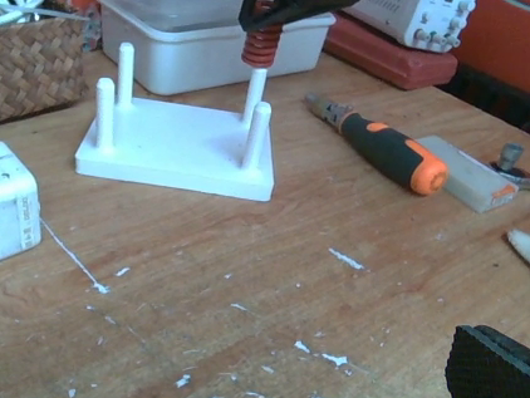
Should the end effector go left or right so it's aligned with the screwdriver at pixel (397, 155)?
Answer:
Right.
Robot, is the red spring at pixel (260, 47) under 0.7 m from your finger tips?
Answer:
Yes.
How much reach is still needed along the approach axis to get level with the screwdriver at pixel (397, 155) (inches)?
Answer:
13 in.
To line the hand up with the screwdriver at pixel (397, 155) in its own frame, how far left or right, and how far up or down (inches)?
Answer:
Right: 6 in, then down: 4 in.
